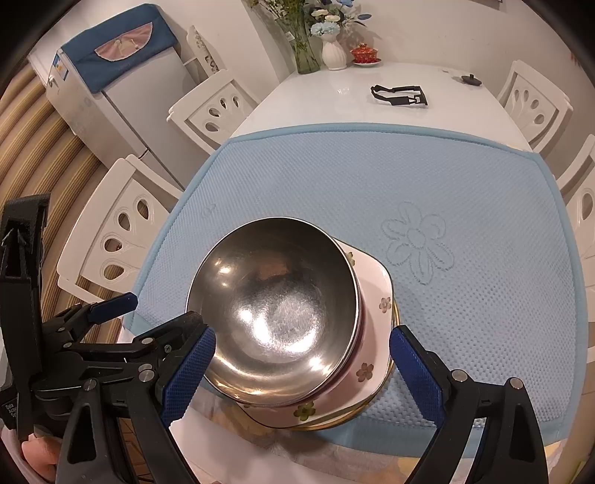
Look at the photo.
the camera and the blue mat seen at (465, 194) less than 12 centimeters apart? (Y/N) N
Quick one: point (330, 252) nearer the lens than point (300, 215)? (Y/N) Y
Point (268, 77) closer than 100 centimeters to the lens? (Y/N) Y
